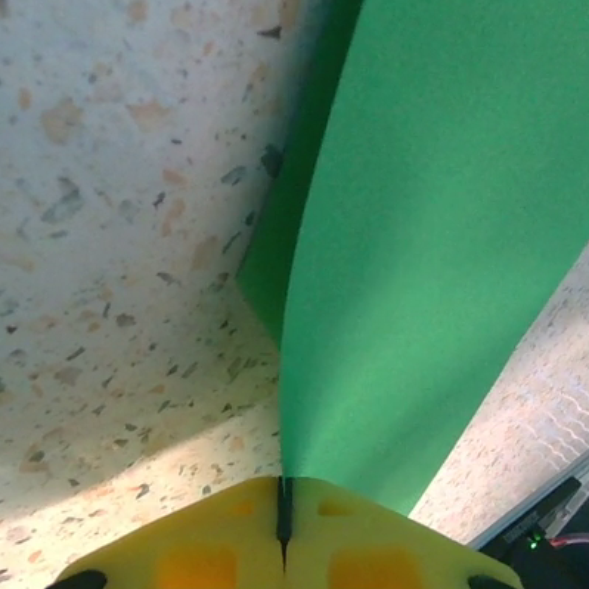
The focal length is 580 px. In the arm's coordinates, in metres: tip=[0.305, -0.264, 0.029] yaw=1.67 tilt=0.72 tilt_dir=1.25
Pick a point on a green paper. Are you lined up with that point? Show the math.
Green paper: pixel (470, 210)
Going straight down, the gripper lands at: (221, 432)
Gap right in the picture ≈ 0.055 m
Gap up in the picture ≈ 0.028 m
Picture right, in the arm's axes = (cos(yaw), sin(yaw)) = (cos(1.67), sin(1.67)) = (-0.099, 0.995)
Picture up, in the arm's axes = (-sin(yaw), cos(yaw)) = (-0.995, -0.099)
Move = gap right × picture right + gap up × picture up = 0.055 × (-0.099, 0.995) + 0.028 × (-0.995, -0.099) = (-0.033, 0.052) m
New position = tip + move = (0.305, -0.264) + (-0.033, 0.052) = (0.272, -0.212) m
Distance to move = √((-0.033)² + 0.052²) = 0.062 m
Lined up (within 0.02 m)? 0.062 ≥ 0.02, so no
